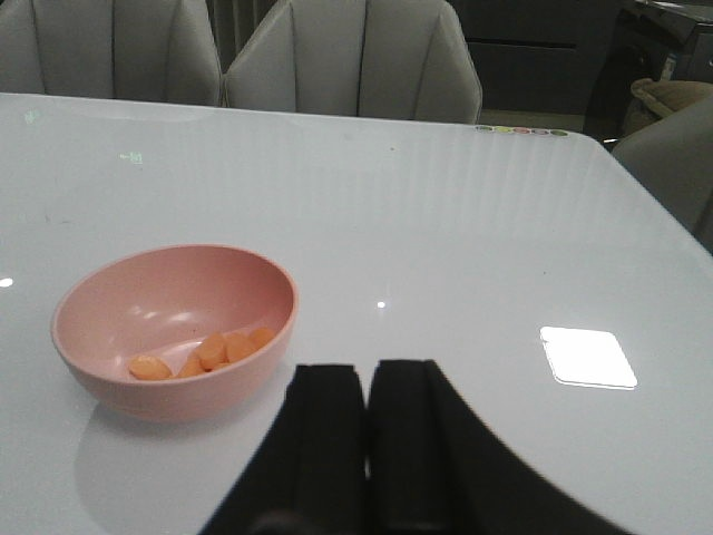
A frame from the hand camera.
- width (the pink bowl at (x=157, y=301)): 12 cm
- the pink bowl at (x=157, y=301) depth: 37 cm
